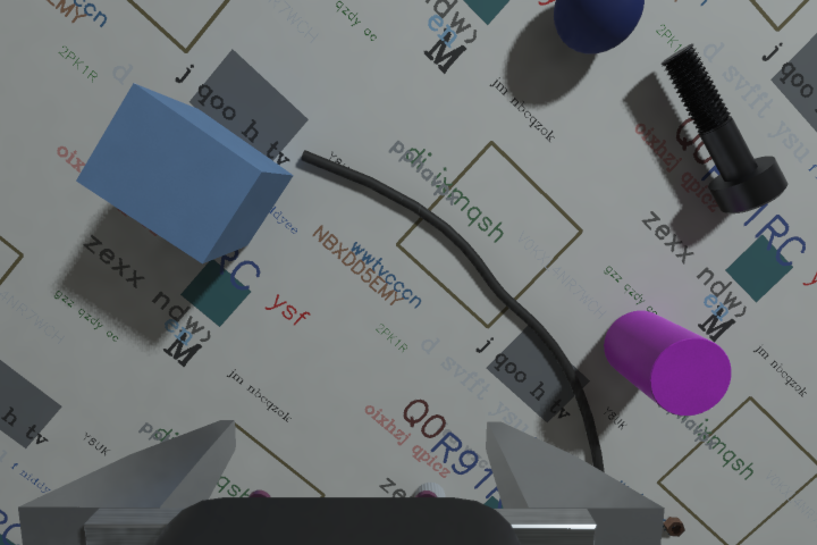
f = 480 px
The nut - right of the hand or not? True or false?
Answer: true
Moving forward 0.03 meters along where it's aimed, does the hand stay short of the block at 183,175? True or false?
Answer: true
How far left or right should I steer the arm to line up with the block at 183,175? I need it in meters.
Answer: left 0.074
Are the gripper fingertips closer than 0.37 meters to the cylinder? True or false?
Answer: true
How would the gripper need to translate, in its own coordinates, for its tips to touch the bolt? I need it in meters.
Answer: right 0.172, up 0.102, forward 0.098
Which one is the hand closer to, the ball or the surface at 47,474?
Answer: ball
can u tell if the surface at 409,388 is left or right of gripper
Answer: right
